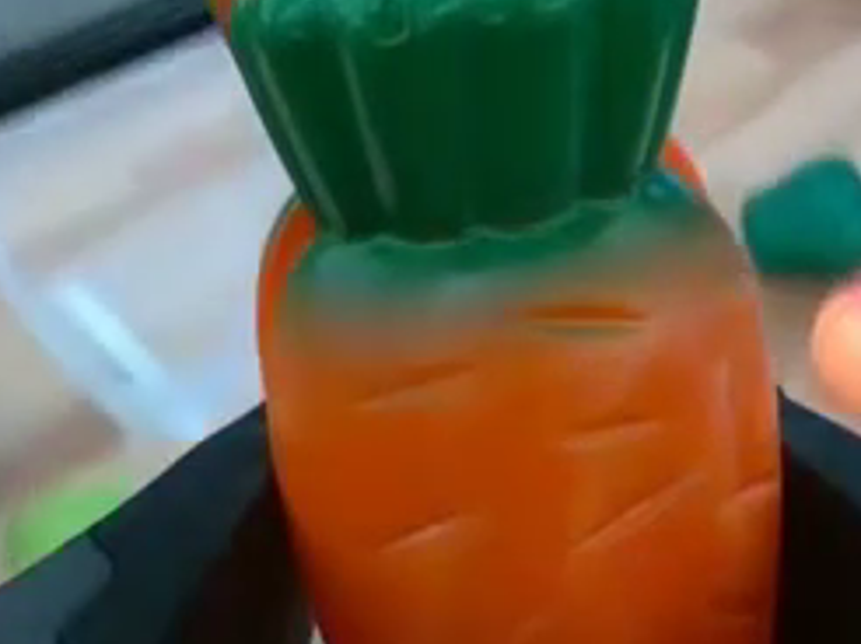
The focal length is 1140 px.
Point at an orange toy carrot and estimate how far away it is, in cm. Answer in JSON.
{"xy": [512, 341], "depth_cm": 7.1}
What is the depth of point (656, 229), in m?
0.074
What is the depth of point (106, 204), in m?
0.533
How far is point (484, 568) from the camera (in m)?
0.074
